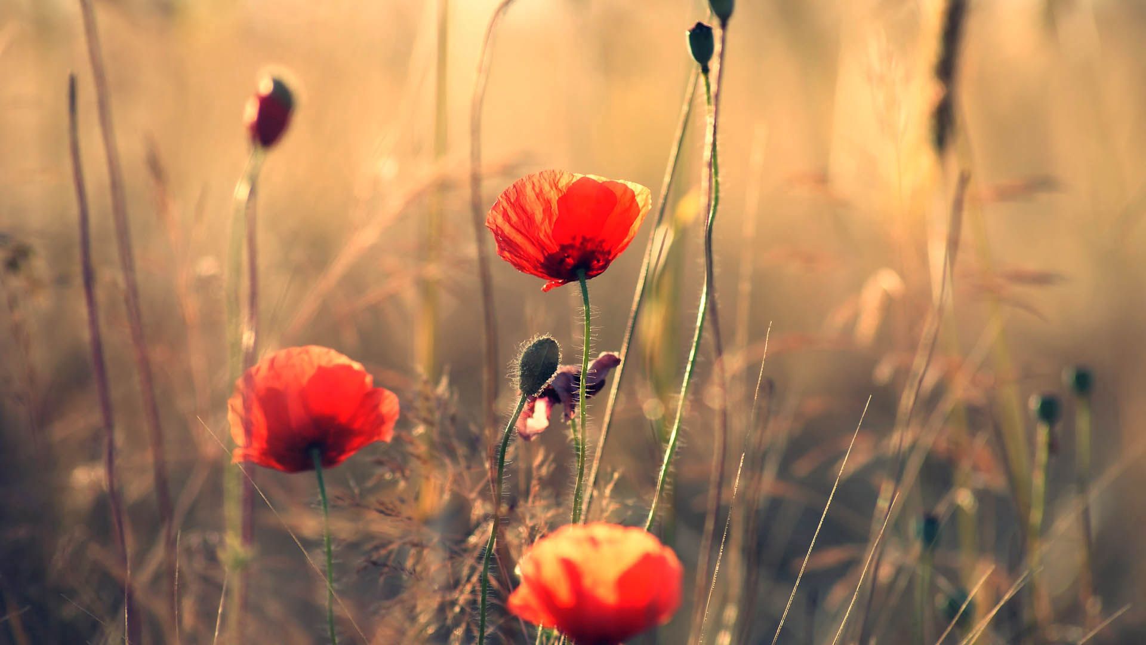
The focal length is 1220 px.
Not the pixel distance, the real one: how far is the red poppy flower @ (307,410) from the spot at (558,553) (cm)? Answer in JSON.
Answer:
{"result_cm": 12.4}
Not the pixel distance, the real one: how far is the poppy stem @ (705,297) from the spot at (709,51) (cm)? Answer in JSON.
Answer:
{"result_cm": 8.8}
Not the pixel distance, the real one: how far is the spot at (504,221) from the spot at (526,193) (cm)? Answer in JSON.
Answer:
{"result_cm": 1.3}
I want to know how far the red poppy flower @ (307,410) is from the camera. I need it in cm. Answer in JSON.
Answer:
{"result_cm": 42.6}
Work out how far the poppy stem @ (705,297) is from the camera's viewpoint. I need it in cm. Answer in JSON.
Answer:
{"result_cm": 42.4}
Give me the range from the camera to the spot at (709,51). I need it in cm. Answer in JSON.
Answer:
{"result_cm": 43.3}
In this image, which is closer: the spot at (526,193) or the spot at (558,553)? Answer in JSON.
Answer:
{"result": "spot at (558,553)"}
